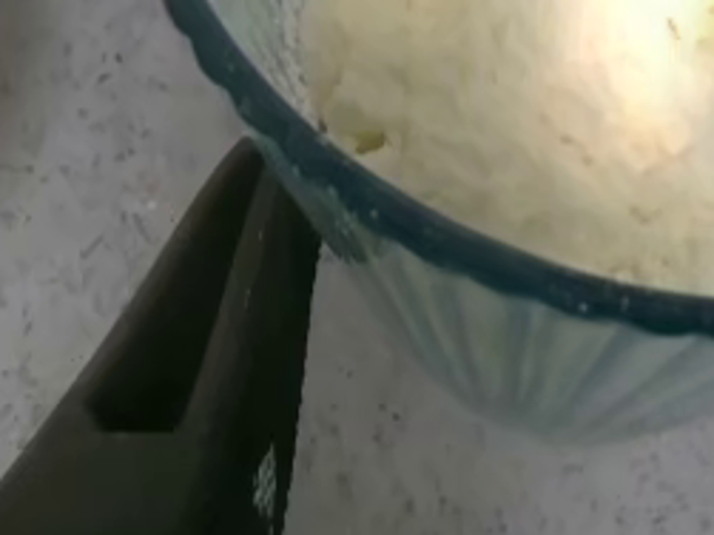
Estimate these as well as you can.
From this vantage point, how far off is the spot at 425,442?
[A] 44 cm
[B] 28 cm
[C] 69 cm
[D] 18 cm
[B] 28 cm

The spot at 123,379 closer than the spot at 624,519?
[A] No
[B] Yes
[B] Yes

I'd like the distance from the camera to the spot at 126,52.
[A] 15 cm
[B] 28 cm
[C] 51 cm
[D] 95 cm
[B] 28 cm

